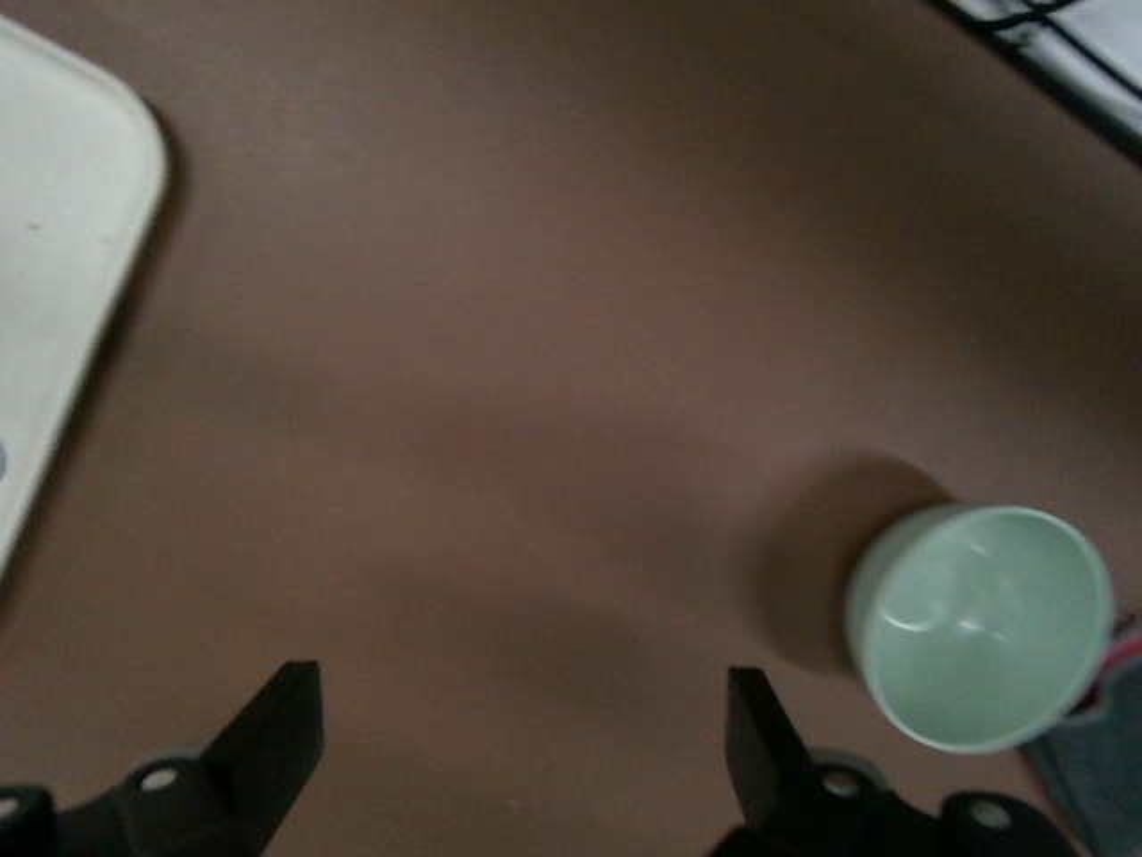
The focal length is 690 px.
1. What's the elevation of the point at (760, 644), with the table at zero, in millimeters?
It's 0 millimeters up.
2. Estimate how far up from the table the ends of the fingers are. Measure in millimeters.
The tips are 169 millimeters up.
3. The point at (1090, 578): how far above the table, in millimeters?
It's 41 millimeters up.
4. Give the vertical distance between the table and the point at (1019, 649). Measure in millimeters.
It's 26 millimeters up.
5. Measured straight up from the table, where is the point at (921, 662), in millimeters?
Its height is 16 millimeters.
